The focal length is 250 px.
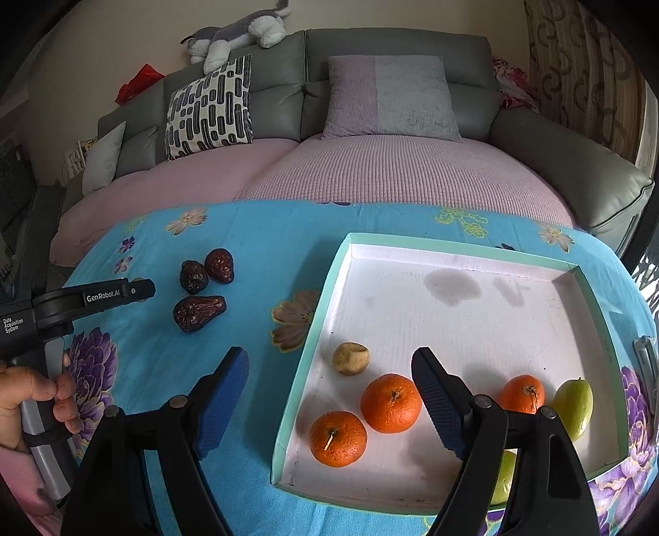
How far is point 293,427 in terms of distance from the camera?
14.2cm

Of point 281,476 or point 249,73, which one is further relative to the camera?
point 249,73

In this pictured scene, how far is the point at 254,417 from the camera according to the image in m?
0.162

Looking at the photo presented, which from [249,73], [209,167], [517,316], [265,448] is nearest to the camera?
[265,448]

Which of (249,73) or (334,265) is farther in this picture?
(249,73)

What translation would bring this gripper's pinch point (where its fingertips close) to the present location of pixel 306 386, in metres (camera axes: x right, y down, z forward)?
(-0.016, 0.035, 0.036)

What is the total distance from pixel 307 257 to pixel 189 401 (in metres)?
0.223

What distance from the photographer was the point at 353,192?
0.404 meters

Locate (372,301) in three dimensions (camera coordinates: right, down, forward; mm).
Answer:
(40, 16, 225)

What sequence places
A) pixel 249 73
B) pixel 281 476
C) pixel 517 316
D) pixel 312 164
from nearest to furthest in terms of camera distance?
pixel 281 476 → pixel 517 316 → pixel 312 164 → pixel 249 73

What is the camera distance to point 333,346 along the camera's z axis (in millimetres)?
197

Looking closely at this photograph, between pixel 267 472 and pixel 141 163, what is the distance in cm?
143.5

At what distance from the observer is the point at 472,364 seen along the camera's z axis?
0.169 meters

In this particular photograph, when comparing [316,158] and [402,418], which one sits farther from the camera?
[316,158]

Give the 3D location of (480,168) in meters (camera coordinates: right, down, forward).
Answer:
(0.320, -0.243, 0.423)

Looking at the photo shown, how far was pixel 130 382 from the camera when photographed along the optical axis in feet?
0.586

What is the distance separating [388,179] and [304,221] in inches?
7.43

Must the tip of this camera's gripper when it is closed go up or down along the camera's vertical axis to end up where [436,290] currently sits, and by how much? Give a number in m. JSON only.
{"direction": "up", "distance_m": 0.030}

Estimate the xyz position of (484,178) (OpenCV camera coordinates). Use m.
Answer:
(0.304, -0.203, 0.391)

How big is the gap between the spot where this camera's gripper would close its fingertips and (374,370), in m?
0.066

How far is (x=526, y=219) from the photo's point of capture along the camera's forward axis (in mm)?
301

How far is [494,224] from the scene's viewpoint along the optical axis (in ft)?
0.965

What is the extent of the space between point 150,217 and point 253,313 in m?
0.379

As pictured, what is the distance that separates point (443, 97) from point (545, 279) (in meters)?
0.637

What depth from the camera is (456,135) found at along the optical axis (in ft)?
1.837

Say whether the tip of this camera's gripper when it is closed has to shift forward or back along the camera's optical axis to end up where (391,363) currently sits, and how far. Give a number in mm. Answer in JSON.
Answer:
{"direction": "forward", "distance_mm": 52}

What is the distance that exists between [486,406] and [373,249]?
20.6 cm
